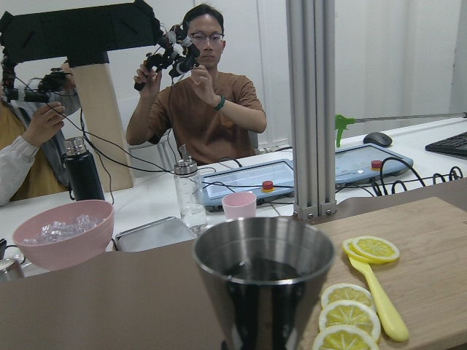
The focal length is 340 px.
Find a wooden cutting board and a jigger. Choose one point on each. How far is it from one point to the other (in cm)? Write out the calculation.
Wooden cutting board: pixel (425, 284), depth ≈ 37.7 cm
Jigger: pixel (265, 266), depth ≈ 21.4 cm
Offset across the image ≈ 20.4 cm
Depth offset = 37.7 - 21.4 = 16.3 cm
Straight-line distance = sqrt(offset across the image^2 + depth offset^2) = sqrt(20.4^2 + 16.3^2) = 26.1 cm
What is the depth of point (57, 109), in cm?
107.6
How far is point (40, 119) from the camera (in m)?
1.07
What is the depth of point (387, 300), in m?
0.35
